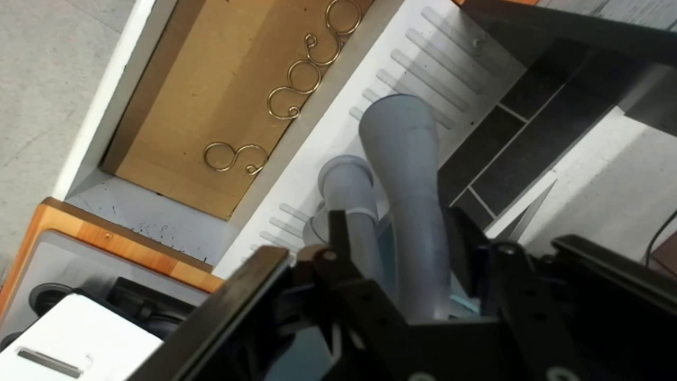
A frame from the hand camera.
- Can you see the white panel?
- Yes.
